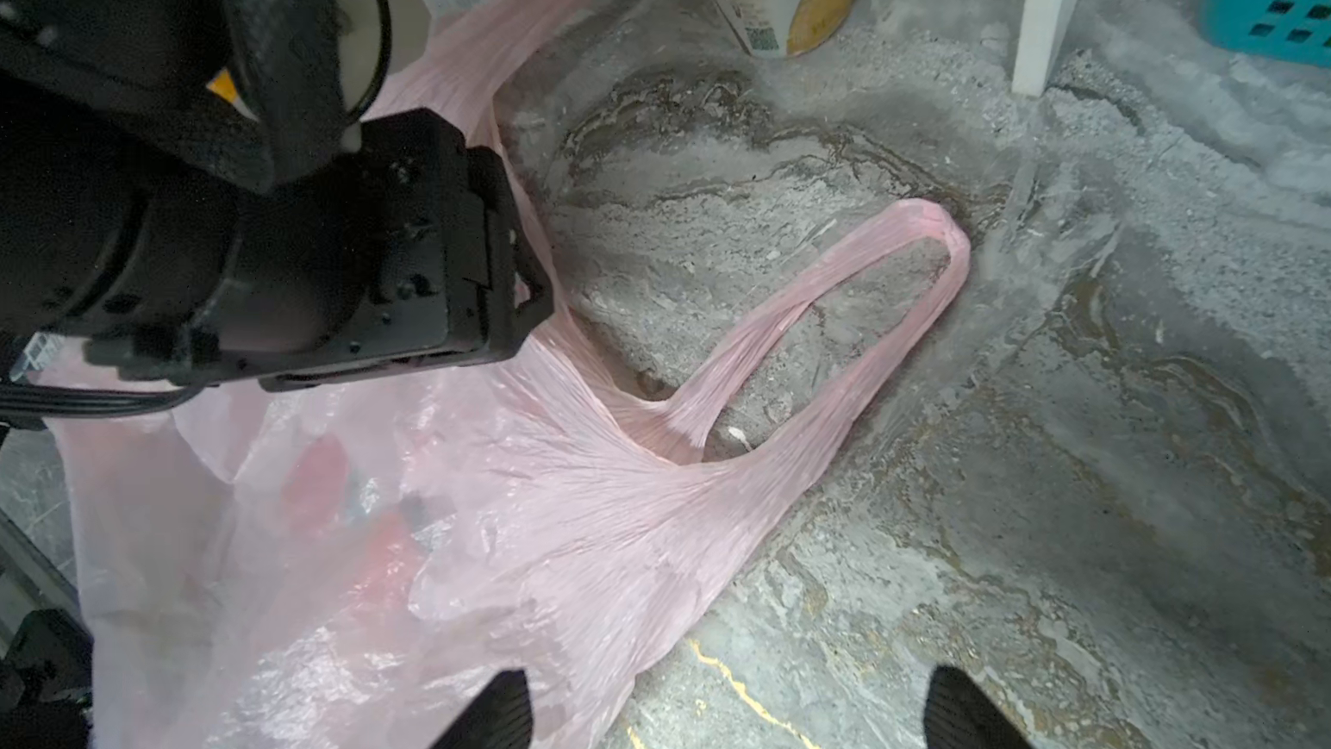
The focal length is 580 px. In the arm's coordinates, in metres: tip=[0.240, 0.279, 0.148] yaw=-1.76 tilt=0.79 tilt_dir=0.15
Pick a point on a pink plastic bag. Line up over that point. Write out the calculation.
Pink plastic bag: at (484, 524)
Going straight down, the gripper lands at: (837, 610)
Gap right in the picture ≈ -0.155 m
Gap up in the picture ≈ 0.032 m
Picture right, in the arm's axes = (cos(yaw), sin(yaw)) = (cos(-1.76), sin(-1.76)) = (-0.188, -0.982)
Picture up, in the arm's axes = (-sin(yaw), cos(yaw)) = (0.982, -0.188)
Move = gap right × picture right + gap up × picture up = -0.155 × (-0.188, -0.982) + 0.032 × (0.982, -0.188) = (0.061, 0.146) m
Target = tip + move = (0.240, 0.279) + (0.061, 0.146) = (0.301, 0.425) m
Distance to move = √(0.061² + 0.146²) = 0.158 m
Lined up already (within 0.02 m)? 0.158 ≥ 0.02, so no
